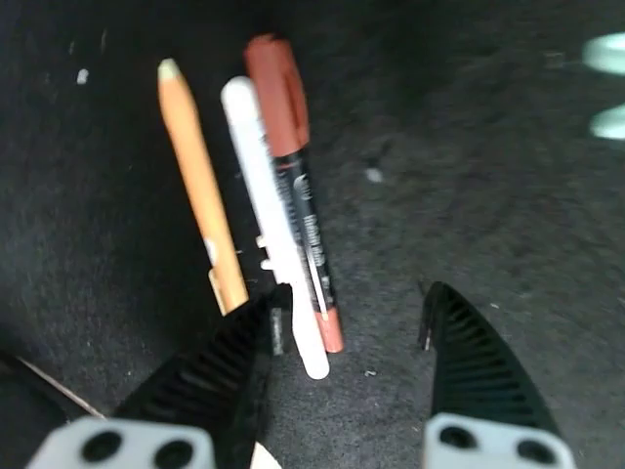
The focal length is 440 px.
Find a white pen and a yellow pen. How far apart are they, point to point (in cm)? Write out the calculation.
White pen: at (262, 205), depth: about 19.3 cm
Yellow pen: at (197, 187), depth: about 19.0 cm
Gap in the image plane: about 2.8 cm
Depth gap = 19.3 - 19.0 = 0.3 cm
Straight-line distance = sqrt(gap in the image plane^2 + depth gap^2) = sqrt(2.8^2 + 0.3^2) = 2.8 cm
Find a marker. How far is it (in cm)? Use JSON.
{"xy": [291, 147], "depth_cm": 18.1}
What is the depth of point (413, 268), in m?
0.21
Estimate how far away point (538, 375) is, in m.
0.23
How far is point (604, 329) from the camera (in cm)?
22.1
